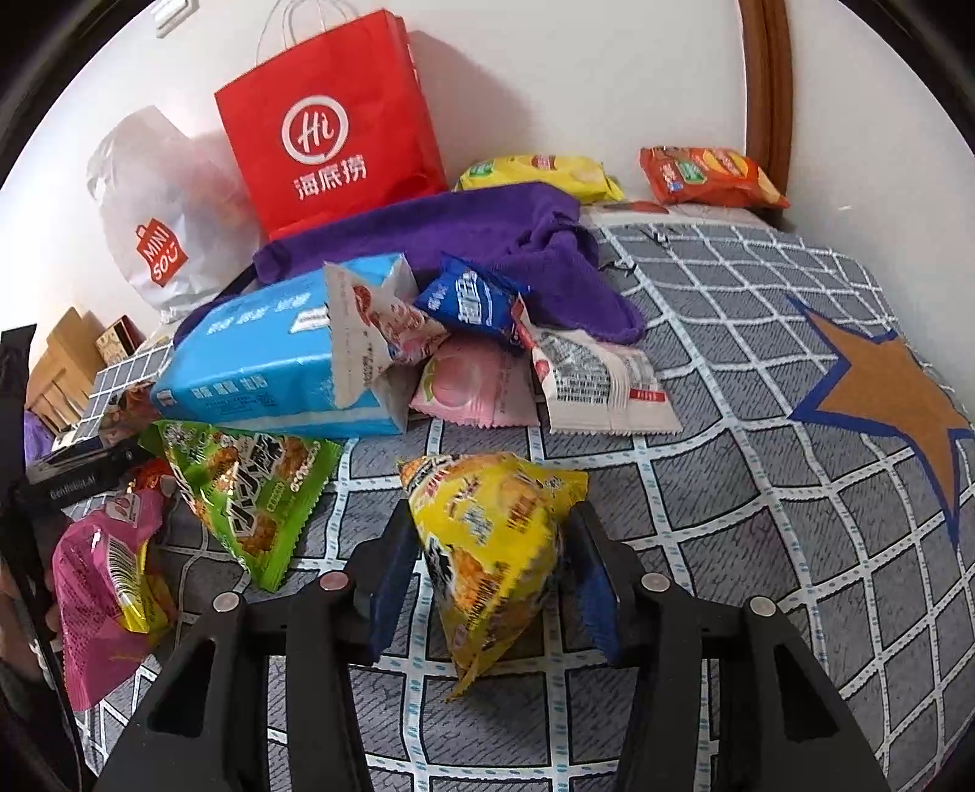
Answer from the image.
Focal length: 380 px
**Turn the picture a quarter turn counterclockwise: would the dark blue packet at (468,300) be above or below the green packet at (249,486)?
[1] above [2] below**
1

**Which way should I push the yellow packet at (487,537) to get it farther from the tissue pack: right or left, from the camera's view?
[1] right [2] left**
1

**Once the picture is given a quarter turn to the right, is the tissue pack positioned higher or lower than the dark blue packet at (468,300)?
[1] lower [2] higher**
2

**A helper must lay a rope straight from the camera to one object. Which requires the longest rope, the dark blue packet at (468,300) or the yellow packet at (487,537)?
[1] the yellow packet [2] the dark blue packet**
2

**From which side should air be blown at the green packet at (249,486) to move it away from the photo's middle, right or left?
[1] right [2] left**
1

